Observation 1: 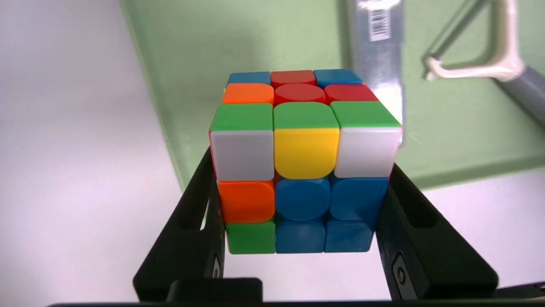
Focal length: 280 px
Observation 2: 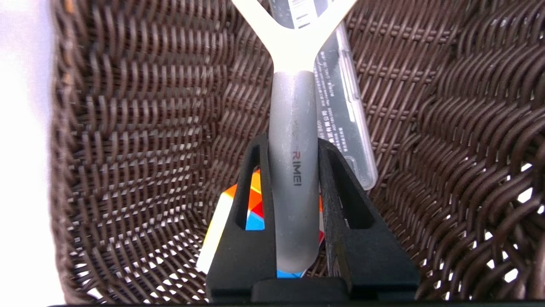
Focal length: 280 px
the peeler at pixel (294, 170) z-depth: 15.1 centimeters.
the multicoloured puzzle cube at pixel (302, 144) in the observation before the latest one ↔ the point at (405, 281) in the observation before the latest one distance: 5.0 centimeters.
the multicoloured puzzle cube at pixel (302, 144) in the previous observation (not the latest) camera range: 8.8 centimeters.
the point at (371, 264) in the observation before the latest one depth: 27.0 centimeters.
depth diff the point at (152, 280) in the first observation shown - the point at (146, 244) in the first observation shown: -18.6 centimeters.
